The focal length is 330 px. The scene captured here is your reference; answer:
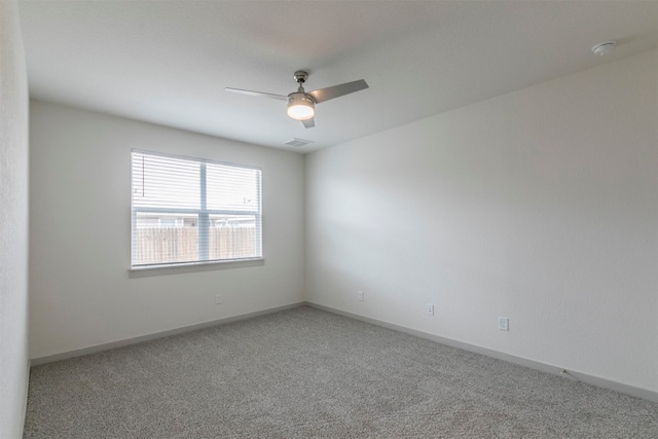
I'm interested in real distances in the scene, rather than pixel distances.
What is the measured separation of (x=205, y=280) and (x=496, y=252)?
3.52 metres

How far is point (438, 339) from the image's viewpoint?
145 inches

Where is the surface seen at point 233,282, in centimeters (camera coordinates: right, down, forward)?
(-135, 89, 462)

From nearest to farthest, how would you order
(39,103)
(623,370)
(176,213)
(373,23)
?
1. (373,23)
2. (623,370)
3. (39,103)
4. (176,213)

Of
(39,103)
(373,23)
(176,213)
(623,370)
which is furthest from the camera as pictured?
(176,213)

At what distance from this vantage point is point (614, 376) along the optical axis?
2580 mm

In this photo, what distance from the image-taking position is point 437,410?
2.33 m

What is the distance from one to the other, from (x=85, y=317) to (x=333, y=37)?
3.65 metres

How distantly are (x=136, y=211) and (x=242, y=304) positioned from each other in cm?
187

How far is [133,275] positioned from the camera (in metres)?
3.77

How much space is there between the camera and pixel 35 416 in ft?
7.51

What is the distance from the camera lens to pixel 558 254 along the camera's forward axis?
286cm

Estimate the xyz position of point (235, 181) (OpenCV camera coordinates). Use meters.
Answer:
(-1.36, -0.56, 4.77)

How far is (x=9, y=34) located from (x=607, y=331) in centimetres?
419

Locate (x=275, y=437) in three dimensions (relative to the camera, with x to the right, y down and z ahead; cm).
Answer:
(-34, 136, 205)

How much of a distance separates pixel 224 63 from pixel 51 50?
117 cm

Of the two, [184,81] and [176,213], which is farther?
[176,213]

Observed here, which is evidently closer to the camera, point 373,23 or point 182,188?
point 373,23

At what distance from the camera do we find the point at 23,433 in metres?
2.10

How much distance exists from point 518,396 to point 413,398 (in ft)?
2.65

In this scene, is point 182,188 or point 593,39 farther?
point 182,188

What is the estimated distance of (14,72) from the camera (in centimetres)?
172

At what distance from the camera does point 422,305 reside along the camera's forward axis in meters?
3.87
